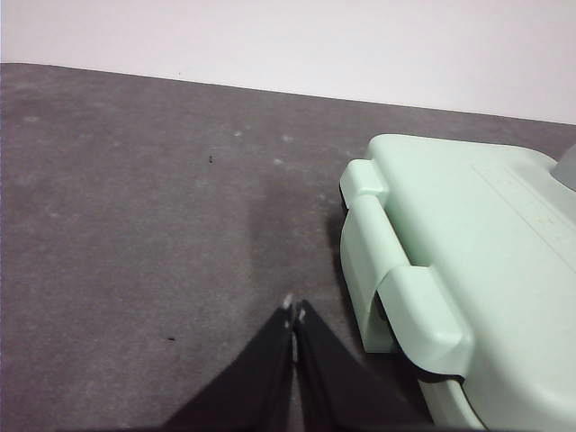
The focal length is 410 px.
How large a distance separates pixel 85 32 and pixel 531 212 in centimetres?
64.8

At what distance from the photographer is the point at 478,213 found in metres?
0.251

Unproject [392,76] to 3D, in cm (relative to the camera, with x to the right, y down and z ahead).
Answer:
(16.7, -23.8, 70.0)

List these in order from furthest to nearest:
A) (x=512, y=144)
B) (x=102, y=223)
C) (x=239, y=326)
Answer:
(x=512, y=144)
(x=102, y=223)
(x=239, y=326)

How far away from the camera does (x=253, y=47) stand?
651 mm

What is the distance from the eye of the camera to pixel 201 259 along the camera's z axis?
31.5 centimetres

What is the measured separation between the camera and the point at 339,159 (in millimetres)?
502

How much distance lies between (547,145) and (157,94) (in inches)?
23.89

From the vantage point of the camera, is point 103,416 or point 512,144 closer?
point 103,416

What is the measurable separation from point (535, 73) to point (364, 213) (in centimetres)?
63.3

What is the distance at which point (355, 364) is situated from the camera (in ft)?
0.277

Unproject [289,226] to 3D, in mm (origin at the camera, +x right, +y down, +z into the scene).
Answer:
(-5, 9, 368)

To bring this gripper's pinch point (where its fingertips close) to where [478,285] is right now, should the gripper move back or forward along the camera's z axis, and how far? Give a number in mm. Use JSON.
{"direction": "forward", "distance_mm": 73}

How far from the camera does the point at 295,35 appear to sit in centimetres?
64.7

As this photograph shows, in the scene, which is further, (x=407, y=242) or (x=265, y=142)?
(x=265, y=142)

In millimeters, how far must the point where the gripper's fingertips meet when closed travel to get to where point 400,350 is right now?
94

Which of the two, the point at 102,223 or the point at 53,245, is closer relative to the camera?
the point at 53,245

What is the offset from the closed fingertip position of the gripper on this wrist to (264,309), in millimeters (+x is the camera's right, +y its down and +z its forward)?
(-22, 34, 159)

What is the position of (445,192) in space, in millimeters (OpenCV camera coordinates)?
(100, -16, 271)

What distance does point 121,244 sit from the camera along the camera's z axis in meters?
0.317

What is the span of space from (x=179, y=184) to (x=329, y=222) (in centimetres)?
15.2

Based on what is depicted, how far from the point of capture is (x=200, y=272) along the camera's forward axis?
0.994 ft

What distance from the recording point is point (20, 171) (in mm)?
380

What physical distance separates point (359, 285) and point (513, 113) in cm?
65.9

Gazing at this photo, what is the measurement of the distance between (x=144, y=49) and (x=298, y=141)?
30.8cm

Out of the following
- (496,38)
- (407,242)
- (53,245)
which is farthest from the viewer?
(496,38)

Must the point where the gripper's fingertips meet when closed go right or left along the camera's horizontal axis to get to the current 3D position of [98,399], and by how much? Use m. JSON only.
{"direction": "left", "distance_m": 0.104}
